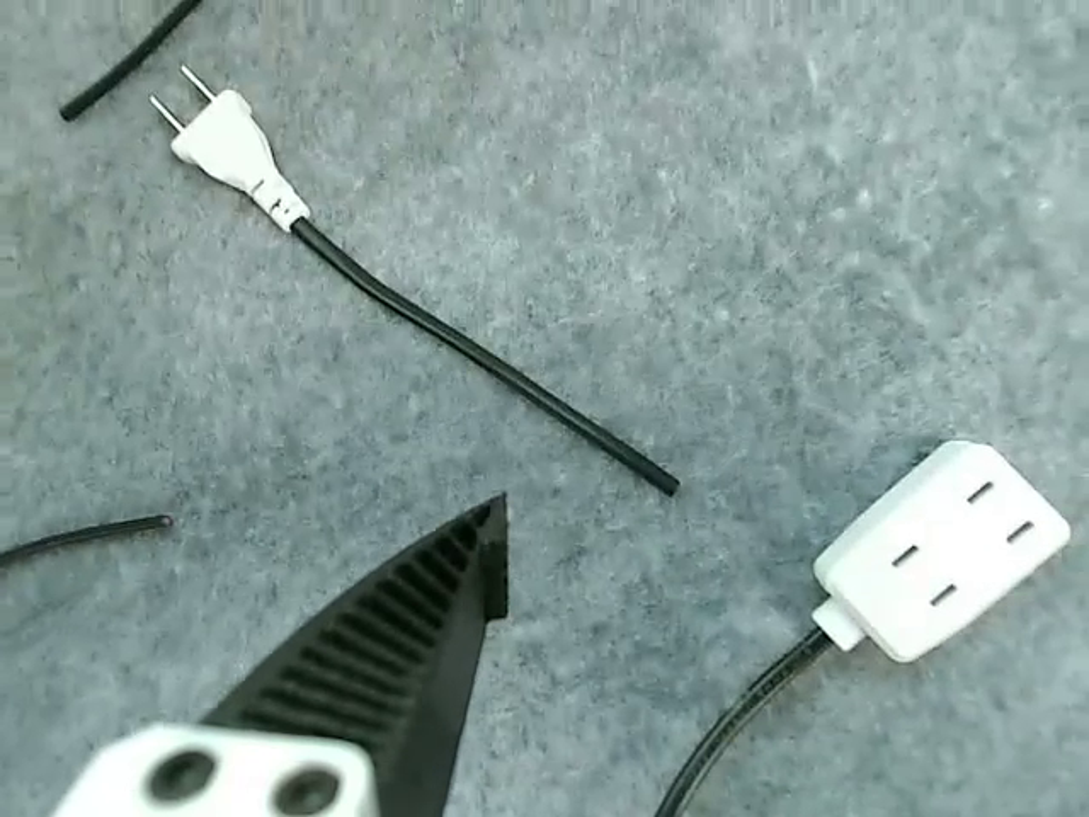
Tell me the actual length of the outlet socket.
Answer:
5.6 centimeters.
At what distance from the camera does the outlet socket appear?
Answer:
17.3 centimeters.
